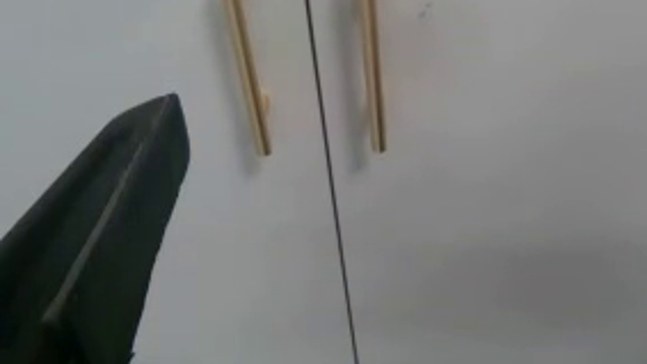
Query: Estimate the camera's range to the white cupboard doors at (602, 143). Reply in plain English.
Result: The white cupboard doors at (602, 143) is at a depth of 53.8 centimetres.
Query: I'd like to know how much farther the spot at pixel (389, 177) is than the spot at pixel (588, 19) from where the camera is. Reply in plain English.
Result: How much farther the spot at pixel (389, 177) is than the spot at pixel (588, 19) from the camera: 10.5 centimetres.
Query: I need the actual distance from the spot at pixel (636, 95) to the white cupboard doors at (602, 143), not the on-screen one. Reply in plain English.
Result: Measured in 3D, the distance from the spot at pixel (636, 95) to the white cupboard doors at (602, 143) is 4.8 centimetres.
